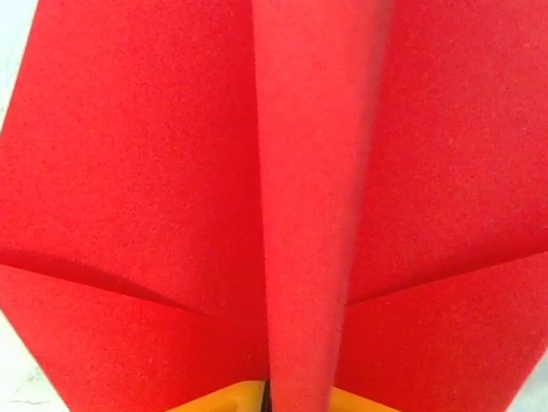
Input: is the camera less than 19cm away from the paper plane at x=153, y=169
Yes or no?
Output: Yes.
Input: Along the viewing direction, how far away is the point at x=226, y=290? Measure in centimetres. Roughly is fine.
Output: 8cm.
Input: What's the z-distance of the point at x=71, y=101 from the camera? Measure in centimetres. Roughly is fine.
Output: 8cm.
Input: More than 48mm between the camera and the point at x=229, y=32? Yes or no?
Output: Yes.
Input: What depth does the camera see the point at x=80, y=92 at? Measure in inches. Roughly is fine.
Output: 3in.
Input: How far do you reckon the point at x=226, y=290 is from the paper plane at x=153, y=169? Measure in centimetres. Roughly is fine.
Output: 2cm.
